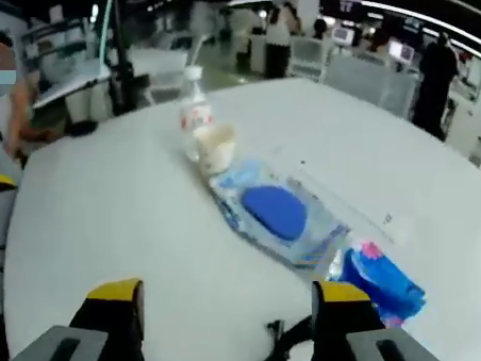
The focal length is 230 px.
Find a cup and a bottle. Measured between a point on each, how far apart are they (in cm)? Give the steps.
Cup: at (215, 140), depth ≈ 35.2 cm
Bottle: at (196, 110), depth ≈ 36.6 cm
Difference in the image plane ≈ 6.4 cm
Depth difference = 36.6 - 35.2 = 1.4 cm
Distance = √(difference in the image plane² + depth difference²) = √(6.4² + 1.4²) = 6.6 cm
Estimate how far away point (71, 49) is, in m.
2.918
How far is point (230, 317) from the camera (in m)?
0.208
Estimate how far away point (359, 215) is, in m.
0.305
